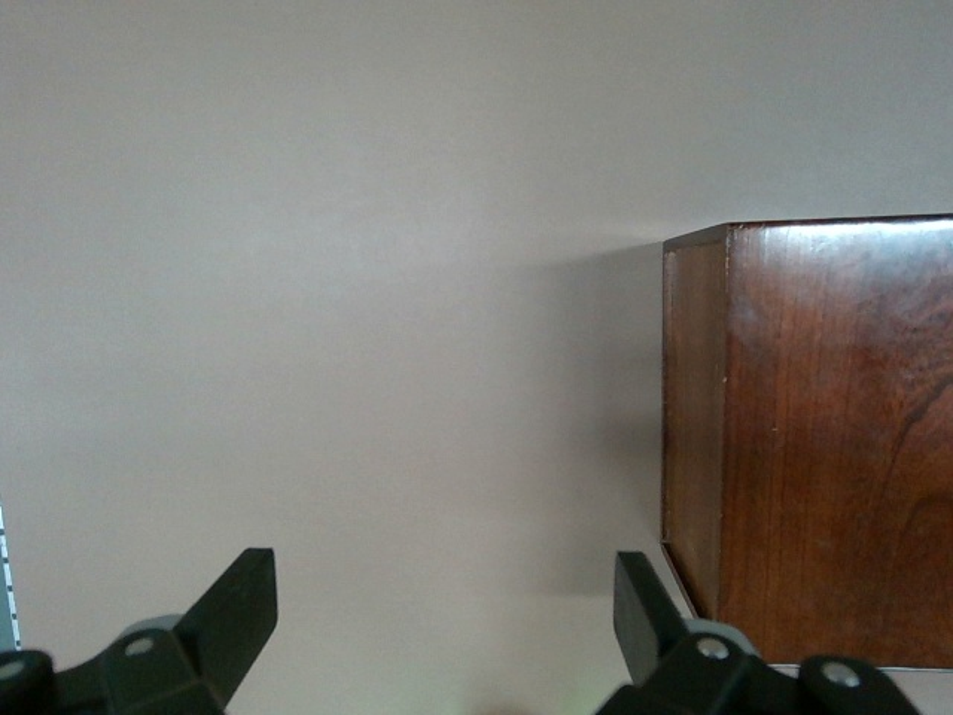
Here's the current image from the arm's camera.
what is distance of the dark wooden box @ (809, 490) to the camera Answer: Somewhere near 42.9 centimeters.
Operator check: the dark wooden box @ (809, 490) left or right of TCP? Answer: The dark wooden box @ (809, 490)? right.
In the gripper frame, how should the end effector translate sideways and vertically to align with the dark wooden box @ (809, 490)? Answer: Shift 25.6 centimeters to the right and 5.6 centimeters down.
